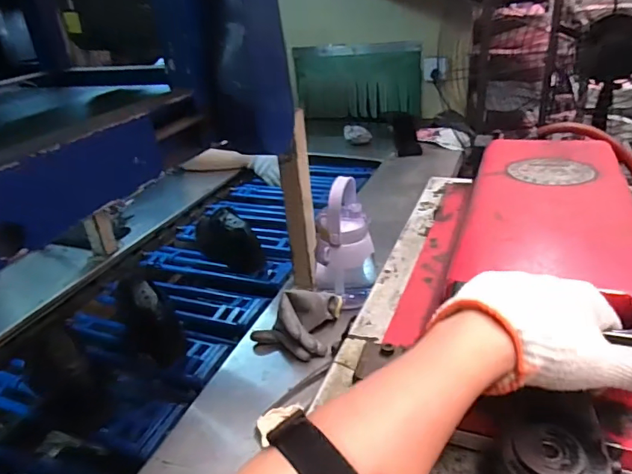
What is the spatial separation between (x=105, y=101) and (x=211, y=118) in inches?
7.81

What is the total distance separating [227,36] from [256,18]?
42mm

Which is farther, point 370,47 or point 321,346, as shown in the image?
point 370,47

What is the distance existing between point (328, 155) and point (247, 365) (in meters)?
0.970

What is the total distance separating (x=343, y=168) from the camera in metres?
1.591

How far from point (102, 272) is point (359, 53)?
54.92 inches

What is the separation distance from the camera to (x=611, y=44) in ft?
3.547

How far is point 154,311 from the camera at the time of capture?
0.766 metres

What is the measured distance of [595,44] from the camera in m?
1.095

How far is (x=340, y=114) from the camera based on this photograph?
2.095 m

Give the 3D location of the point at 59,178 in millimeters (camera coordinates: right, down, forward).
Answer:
(-228, -52, 416)

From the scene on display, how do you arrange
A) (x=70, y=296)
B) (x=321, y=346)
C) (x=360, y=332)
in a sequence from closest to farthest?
(x=360, y=332)
(x=321, y=346)
(x=70, y=296)

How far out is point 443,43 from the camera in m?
1.793

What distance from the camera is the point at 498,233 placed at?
1.481 feet

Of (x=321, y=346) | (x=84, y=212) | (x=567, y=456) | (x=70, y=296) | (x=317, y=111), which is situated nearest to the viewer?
(x=567, y=456)

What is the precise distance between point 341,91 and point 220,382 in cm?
160.3

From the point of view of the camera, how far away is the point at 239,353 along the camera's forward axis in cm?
77.0

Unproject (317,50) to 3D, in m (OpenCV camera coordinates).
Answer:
(0.006, -0.799, 2.005)

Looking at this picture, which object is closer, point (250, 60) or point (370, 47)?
point (250, 60)

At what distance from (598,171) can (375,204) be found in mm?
673

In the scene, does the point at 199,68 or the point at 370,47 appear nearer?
the point at 199,68

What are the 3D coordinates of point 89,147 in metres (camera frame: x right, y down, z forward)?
(-0.212, -0.084, 0.438)

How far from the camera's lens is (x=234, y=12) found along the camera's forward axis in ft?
1.874
